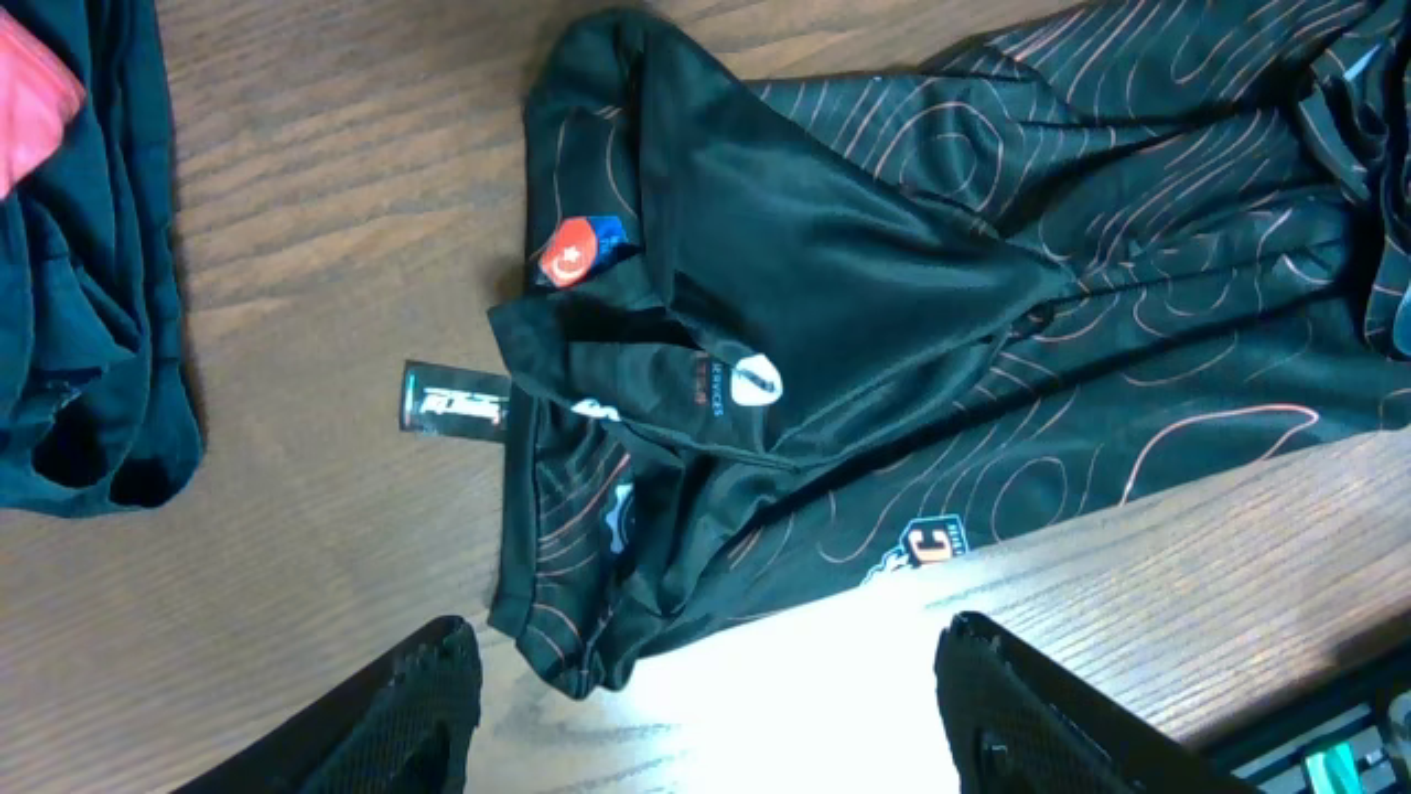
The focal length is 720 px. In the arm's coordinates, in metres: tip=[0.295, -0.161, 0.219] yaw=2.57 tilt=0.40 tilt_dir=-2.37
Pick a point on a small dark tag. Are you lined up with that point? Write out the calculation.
Small dark tag: pixel (453, 398)
Going straight down, the gripper lands at: (661, 447)
Offset right in the image ~ -0.091 m
Offset up in the image ~ 0.020 m
Image right, in the arm's axes = (cos(yaw), sin(yaw)) = (cos(2.57), sin(2.57)) = (-0.841, 0.541)
Image up, in the arm's axes = (-sin(yaw), cos(yaw)) = (-0.541, -0.841)
Move = offset right * image right + offset up * image up = -0.091 * (-0.841, 0.541) + 0.020 * (-0.541, -0.841) = (0.066, -0.066) m
New position = tip + move = (0.295, -0.161) + (0.066, -0.066) = (0.361, -0.227) m
Distance to move = sqrt(0.066**2 + (-0.066)**2) = 0.093 m
Lined up (within 0.02 m)? 0.093 >= 0.02, so no
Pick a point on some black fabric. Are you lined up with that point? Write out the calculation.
Black fabric: pixel (100, 440)
Going straight down, the gripper lands at: (661, 447)
Offset right in the image ~ -0.217 m
Offset up in the image ~ 0.004 m
Image right, in the arm's axes = (cos(yaw), sin(yaw)) = (cos(2.57), sin(2.57)) = (-0.841, 0.541)
Image up, in the arm's axes = (-sin(yaw), cos(yaw)) = (-0.541, -0.841)
Move = offset right * image right + offset up * image up = -0.217 * (-0.841, 0.541) + 0.004 * (-0.541, -0.841) = (0.180, -0.121) m
New position = tip + move = (0.295, -0.161) + (0.180, -0.121) = (0.475, -0.282) m
Distance to move = sqrt(0.180**2 + (-0.121)**2) = 0.217 m
Lined up (within 0.02 m)? 0.217 >= 0.02, so no
